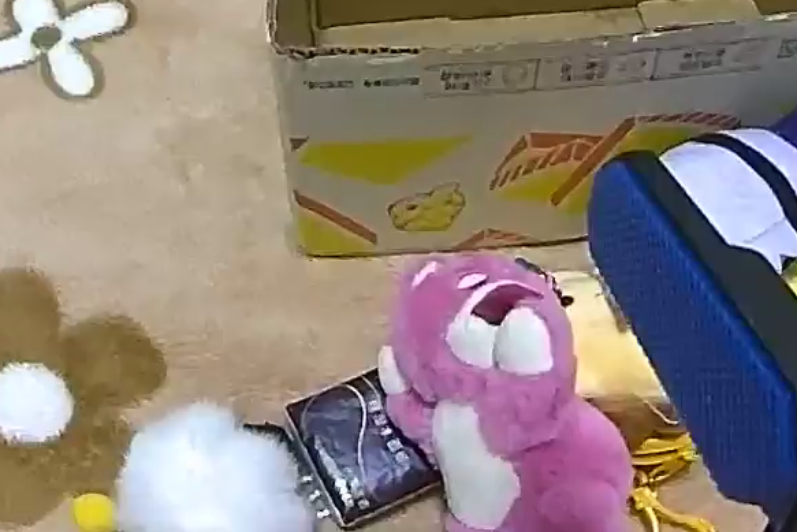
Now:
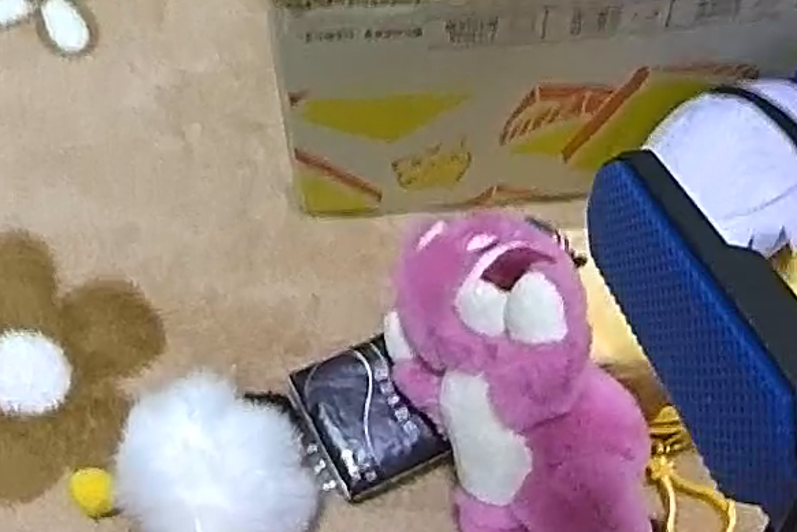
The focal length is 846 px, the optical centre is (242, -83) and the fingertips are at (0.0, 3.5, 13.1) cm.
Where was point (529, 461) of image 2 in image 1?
[517, 486]
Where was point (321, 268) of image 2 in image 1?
[318, 306]
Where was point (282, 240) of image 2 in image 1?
[280, 278]
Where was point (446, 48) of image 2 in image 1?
[441, 96]
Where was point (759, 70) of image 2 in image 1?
[741, 120]
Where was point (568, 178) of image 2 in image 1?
[556, 223]
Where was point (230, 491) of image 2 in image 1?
[230, 514]
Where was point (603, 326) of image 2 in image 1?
[590, 357]
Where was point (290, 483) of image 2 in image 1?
[287, 508]
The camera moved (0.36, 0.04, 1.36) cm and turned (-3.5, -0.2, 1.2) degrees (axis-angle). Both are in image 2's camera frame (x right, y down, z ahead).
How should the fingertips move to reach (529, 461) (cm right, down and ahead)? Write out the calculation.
In image 1: (517, 486)
Lens distortion: too large to triangulate
Depth ≈ 17.1 cm
Right of the camera ≈ 7.2 cm
Down from the camera ≈ 13.7 cm
From the fingertips = (right, down, depth) - fingertips = (7.2, 13.7, 17.1) - (0.0, 3.5, 13.1) = (7.2, 10.2, 4.0) cm
Between the fingers? no
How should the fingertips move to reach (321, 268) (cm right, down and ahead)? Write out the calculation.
In image 1: (318, 306)
Lens distortion: too large to triangulate
Depth ≈ 28.7 cm
Right of the camera ≈ 2.9 cm
Down from the camera ≈ 12.7 cm
From the fingertips = (right, down, depth) - fingertips = (2.9, 12.7, 28.7) - (0.0, 3.5, 13.1) = (2.9, 9.2, 15.6) cm
Between the fingers? no
